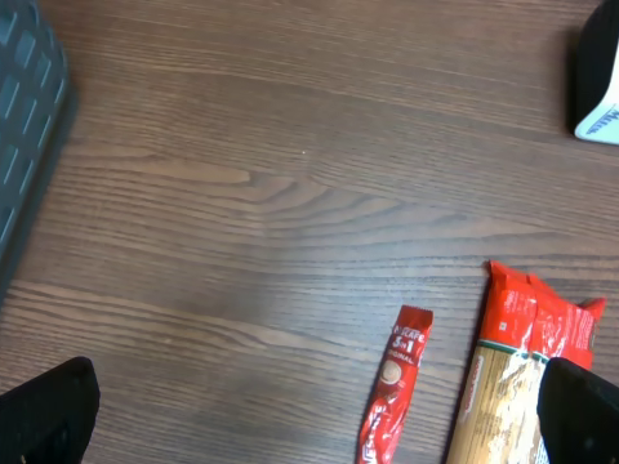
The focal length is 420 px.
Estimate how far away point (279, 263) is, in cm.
34.0
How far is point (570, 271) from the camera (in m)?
0.35
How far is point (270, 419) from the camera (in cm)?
31.4
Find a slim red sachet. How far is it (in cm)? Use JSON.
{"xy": [381, 431], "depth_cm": 30.6}
